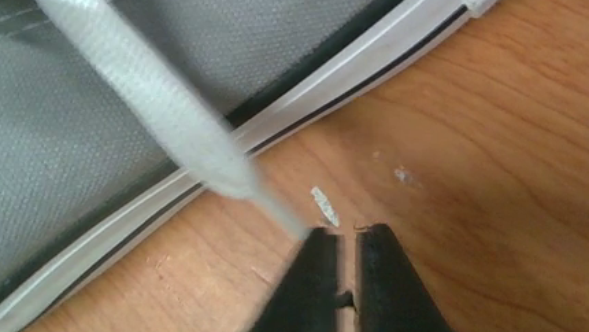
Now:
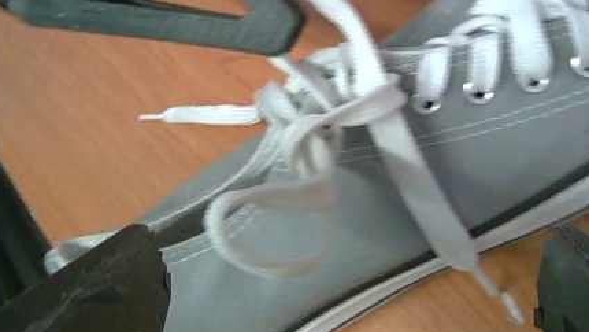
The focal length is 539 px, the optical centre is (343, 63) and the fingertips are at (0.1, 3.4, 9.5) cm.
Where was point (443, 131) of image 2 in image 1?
out of view
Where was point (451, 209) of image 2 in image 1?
[188, 87]
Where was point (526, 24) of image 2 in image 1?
out of view
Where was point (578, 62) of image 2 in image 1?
out of view
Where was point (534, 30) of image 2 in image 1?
out of view
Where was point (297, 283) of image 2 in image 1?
out of view
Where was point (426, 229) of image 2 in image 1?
[152, 126]
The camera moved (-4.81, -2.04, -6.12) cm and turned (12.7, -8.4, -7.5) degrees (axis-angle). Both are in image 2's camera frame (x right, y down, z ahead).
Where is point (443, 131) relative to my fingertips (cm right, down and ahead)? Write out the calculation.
In image 1: out of view, so can't triangulate
Estimated depth: about 16.6 cm
Right of the camera = (x - centre x) * depth / focal length = (443 - 343) * 16.6 / 539 = 3.1 cm
Down from the camera = (y - centre y) * depth / focal length = (131 - 63) * 16.6 / 539 = 2.1 cm
From the fingertips = (right, down, depth) - fingertips = (3.1, 2.1, 16.6) - (0.1, 3.4, 9.5) = (3.0, -1.3, 7.1) cm
Would the fingertips close on that exact spot? no
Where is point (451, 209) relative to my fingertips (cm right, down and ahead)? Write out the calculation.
In image 1: (188, 87)
Lens distortion: small
Corrected for the turn = (188, 87) rotated by (-12.7, 8.4, 7.5) degrees = (258, 191)
Shift in x = 258 - 451 = -193 px
Pixels from centre = 258 - 343 = -85 px
Depth = (focal length * move right - pixels from centre * move ahead) / shift = (539 * (-4.81) - (-85) * (-6.12)) / (-193) = (-2592.59 - 520.2) / (-193) = -3112.79 / (-193) = 16.1 cm
Right of the camera = (x - centre x) * depth / focal length = (451 - 343) * 16.1 / 539 = 3.2 cm
Down from the camera = (y - centre y) * depth / focal length = (209 - 63) * 16.1 / 539 = 4.4 cm
From the fingertips = (right, down, depth) - fingertips = (3.2, 4.4, 16.1) - (0.1, 3.4, 9.5) = (3.1, 1.0, 6.6) cm
Would the fingertips close on that exact spot? no
